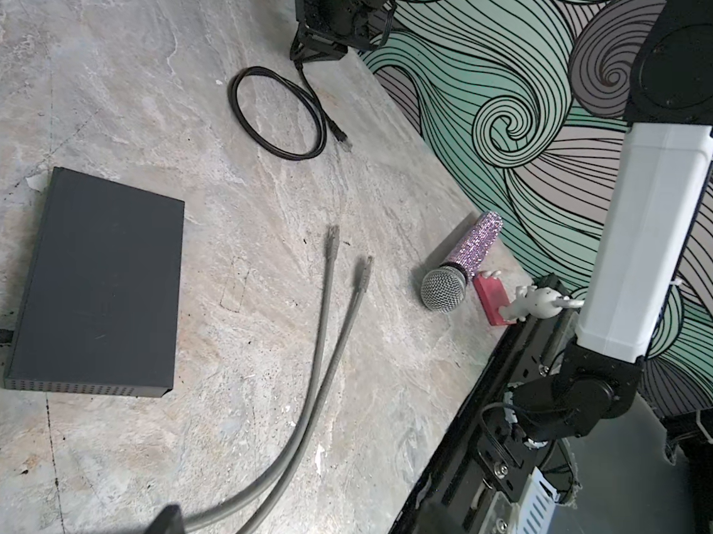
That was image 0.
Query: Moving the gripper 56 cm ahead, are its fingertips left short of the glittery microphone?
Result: Nope
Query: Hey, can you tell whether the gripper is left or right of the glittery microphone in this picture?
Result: Left
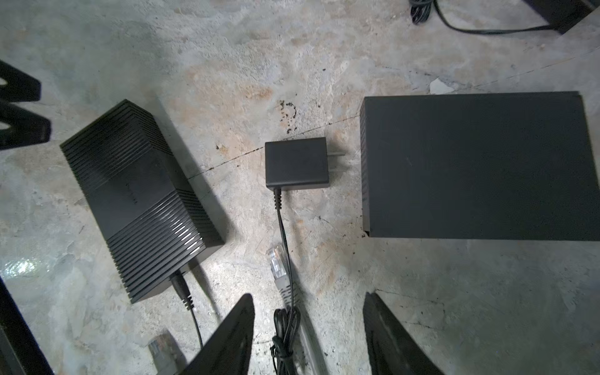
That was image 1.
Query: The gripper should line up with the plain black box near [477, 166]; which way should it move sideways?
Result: Right
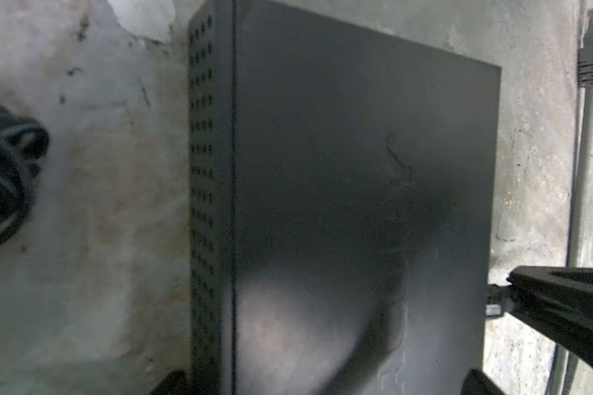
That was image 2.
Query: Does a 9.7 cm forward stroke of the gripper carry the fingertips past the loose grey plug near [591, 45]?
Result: Nope
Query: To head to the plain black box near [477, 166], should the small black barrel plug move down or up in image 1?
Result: Up
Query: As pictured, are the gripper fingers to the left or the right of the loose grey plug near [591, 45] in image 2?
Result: Left
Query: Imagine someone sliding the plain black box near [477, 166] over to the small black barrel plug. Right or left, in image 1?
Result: Left
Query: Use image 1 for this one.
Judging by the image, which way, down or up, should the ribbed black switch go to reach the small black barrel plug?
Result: Down
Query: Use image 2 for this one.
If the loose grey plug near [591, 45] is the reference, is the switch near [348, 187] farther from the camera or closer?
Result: Closer
